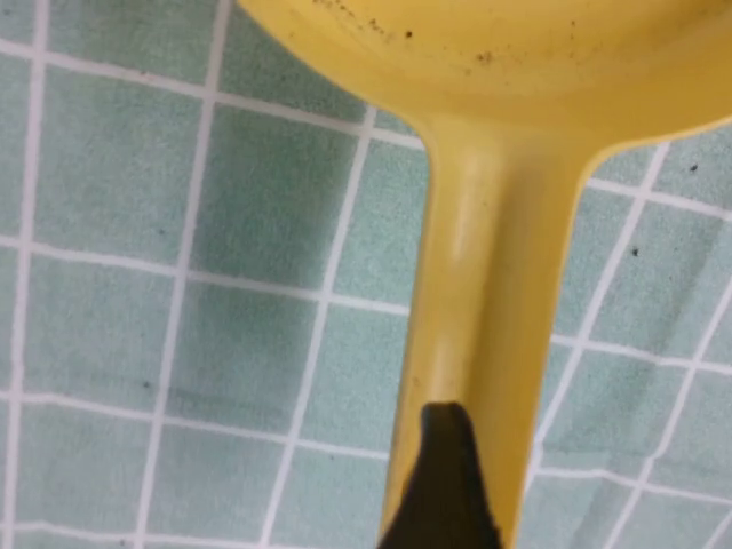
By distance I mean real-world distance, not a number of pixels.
1. Tell me how far it is between point (148, 388) and point (289, 188).
3.4 inches
2. is point (644, 363) closer than 4.6 inches to the camera
True or false?
false
3. Where along the depth axis is point (289, 188), counting from the camera?
8.0 inches
4. From this vantage point, how far off is point (630, 413)?
10.7 inches
